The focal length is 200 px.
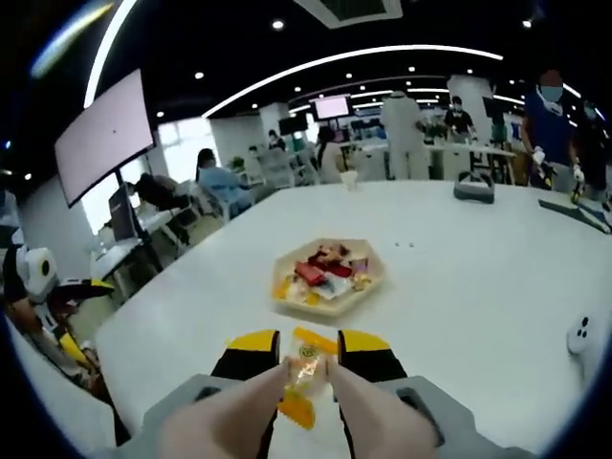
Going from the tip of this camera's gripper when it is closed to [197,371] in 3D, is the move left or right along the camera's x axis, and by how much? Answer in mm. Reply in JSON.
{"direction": "left", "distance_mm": 184}

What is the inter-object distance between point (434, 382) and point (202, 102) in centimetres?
537.7

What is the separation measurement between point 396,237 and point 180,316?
0.526m

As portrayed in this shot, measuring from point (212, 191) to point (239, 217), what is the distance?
116.7 cm

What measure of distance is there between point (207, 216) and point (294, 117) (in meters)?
2.893

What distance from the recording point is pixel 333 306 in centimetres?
29.3

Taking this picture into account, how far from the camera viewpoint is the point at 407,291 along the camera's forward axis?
301 millimetres

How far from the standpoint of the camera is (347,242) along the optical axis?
1.405 ft

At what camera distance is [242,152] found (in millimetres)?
5429

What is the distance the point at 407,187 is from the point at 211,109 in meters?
5.348

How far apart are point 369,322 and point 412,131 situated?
2156 millimetres

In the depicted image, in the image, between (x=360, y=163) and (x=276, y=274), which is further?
(x=360, y=163)

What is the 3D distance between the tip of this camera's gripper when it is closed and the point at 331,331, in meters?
0.166

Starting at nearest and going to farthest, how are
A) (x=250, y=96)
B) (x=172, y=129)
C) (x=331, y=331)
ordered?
(x=331, y=331), (x=172, y=129), (x=250, y=96)

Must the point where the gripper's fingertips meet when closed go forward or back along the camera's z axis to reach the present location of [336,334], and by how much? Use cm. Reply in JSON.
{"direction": "forward", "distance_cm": 13.7}

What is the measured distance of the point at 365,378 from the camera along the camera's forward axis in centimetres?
6.2

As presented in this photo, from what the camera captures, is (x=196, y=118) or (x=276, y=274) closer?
(x=276, y=274)

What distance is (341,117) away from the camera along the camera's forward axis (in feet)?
8.209

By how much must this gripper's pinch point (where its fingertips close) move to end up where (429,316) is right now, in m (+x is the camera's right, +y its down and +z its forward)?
(0.165, 0.061, 0.116)

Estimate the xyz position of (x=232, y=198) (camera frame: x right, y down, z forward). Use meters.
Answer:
(-0.740, -0.372, 1.835)

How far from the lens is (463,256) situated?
0.327 m

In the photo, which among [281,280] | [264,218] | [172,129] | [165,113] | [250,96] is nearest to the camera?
[281,280]

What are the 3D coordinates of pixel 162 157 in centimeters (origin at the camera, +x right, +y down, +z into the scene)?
(-346.7, -187.5, 356.2)

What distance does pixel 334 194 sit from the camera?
2.854 ft

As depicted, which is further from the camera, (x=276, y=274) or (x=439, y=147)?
(x=439, y=147)

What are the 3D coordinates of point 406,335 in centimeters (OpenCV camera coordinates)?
(13.3, 13.4, 23.0)

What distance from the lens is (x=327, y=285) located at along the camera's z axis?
0.334 m
